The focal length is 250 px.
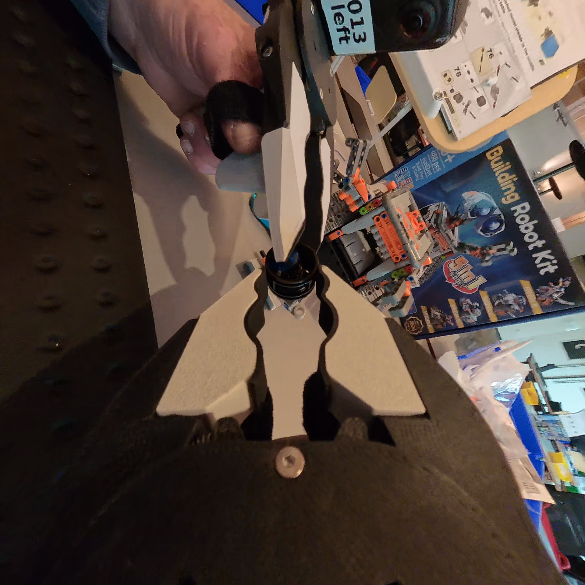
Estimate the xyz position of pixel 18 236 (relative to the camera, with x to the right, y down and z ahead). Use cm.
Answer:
(-14.3, -2.9, 12.8)

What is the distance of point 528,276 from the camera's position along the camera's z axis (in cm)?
33.3

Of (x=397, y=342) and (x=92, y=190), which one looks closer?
(x=397, y=342)

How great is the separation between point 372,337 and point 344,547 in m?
0.06

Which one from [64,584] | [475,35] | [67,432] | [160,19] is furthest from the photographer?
[475,35]

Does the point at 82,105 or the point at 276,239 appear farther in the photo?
the point at 82,105

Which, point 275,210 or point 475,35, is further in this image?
point 475,35

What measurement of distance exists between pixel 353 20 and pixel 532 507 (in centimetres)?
55.9

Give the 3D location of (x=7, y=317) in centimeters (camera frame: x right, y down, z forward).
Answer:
(-13.6, 1.2, 11.7)

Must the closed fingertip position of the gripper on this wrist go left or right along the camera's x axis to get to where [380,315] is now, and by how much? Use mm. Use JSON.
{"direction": "right", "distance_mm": 34}

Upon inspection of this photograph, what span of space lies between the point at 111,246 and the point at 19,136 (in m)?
0.07

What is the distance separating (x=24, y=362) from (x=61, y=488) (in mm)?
61

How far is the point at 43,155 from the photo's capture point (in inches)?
5.74

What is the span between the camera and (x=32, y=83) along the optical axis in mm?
153

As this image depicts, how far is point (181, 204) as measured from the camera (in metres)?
0.22

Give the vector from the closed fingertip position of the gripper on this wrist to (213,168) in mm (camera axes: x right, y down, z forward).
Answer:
(-65, -86, 47)

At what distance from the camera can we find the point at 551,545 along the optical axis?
2.01 metres

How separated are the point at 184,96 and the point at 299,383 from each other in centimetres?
26.1

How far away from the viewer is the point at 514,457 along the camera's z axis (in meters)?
0.38

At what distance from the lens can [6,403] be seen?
11.0cm

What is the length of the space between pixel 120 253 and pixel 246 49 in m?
0.14

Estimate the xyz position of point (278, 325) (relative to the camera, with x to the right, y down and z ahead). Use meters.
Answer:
(-0.015, 0.034, 0.255)

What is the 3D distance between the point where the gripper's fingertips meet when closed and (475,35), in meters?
0.45

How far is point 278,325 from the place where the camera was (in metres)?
0.26

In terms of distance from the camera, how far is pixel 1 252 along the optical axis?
0.12 m

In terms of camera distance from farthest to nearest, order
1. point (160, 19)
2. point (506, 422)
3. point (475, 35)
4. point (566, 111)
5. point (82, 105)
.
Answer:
point (566, 111) → point (506, 422) → point (475, 35) → point (82, 105) → point (160, 19)

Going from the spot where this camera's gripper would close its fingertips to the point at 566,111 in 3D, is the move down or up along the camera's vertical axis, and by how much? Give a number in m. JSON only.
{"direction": "up", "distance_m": 3.357}
